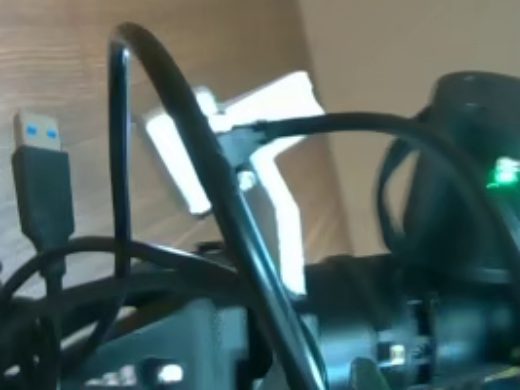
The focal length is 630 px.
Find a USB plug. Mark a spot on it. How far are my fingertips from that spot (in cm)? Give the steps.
Where the fingertips would meet: pixel (324, 387), depth ≈ 9.5 cm
USB plug: pixel (43, 178), depth ≈ 19.3 cm
Forward = object depth - fingertip depth = 19.3 - 9.5 = 9.8 cm
Right of the fingertips ≈ -8.7 cm
Down from the fingertips ≈ -2.9 cm
Straight-line distance = √(forward² + right² + down²) = √(9.8² + (-8.7)² + (-2.9)²) = 13.4 cm
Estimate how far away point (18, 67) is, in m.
0.34
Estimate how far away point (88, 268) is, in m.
0.37
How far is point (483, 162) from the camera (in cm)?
19.7
